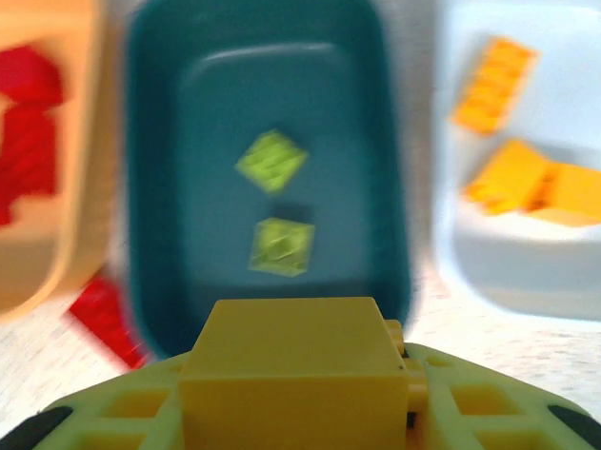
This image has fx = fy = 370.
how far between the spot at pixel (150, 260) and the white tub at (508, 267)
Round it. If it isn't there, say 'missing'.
Approx. 24 cm.
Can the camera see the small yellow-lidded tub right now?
Nope.
